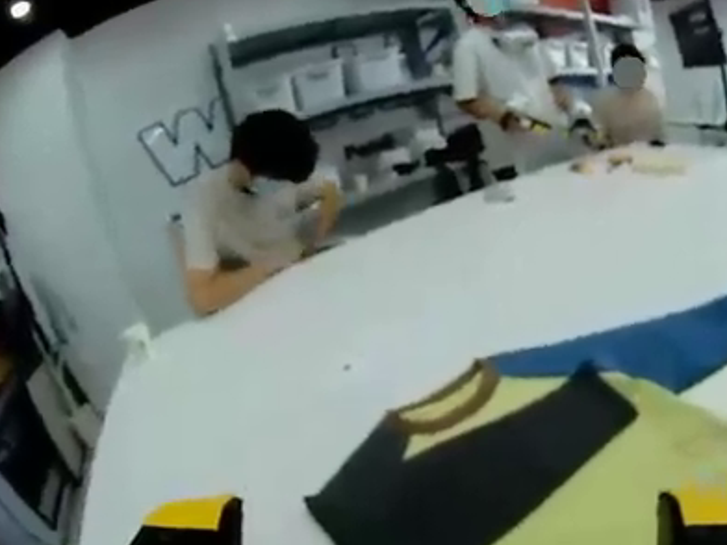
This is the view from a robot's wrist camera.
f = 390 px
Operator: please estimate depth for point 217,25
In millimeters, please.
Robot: 2259 mm
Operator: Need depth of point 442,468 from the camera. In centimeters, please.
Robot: 32 cm
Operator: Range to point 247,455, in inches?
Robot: 17 in
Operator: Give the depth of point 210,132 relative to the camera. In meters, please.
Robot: 2.43 m
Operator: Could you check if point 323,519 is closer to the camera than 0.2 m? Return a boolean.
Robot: false
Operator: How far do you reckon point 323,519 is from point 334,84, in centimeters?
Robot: 225 cm
